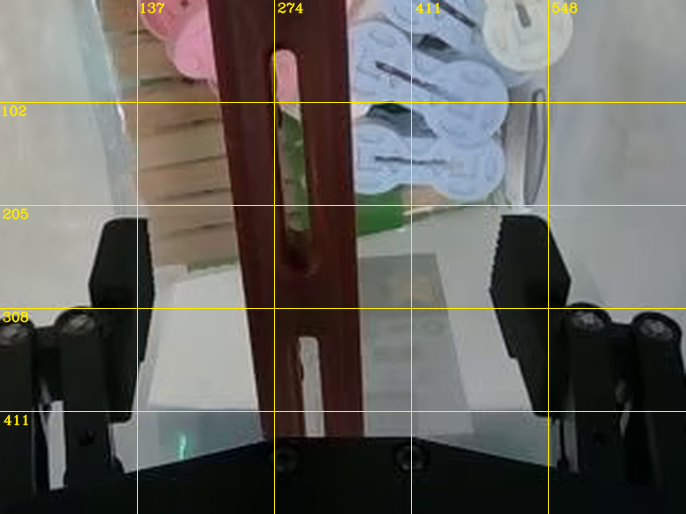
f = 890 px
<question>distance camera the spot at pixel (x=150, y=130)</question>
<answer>roughly 28.7 centimetres</answer>
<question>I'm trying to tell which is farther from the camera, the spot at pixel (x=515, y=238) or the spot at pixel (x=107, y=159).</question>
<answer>the spot at pixel (x=107, y=159)</answer>
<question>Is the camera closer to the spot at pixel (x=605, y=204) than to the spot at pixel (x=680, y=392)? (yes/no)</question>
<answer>no</answer>
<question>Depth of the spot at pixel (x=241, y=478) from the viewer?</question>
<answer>roughly 12.2 centimetres</answer>
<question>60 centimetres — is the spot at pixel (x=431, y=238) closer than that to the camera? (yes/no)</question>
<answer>yes</answer>
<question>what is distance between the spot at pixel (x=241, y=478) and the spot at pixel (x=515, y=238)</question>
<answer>roughly 7.9 centimetres</answer>
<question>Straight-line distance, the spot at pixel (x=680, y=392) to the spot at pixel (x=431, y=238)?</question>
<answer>roughly 18.9 centimetres</answer>
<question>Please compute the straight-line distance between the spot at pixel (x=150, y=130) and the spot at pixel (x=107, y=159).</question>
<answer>roughly 6.2 centimetres</answer>
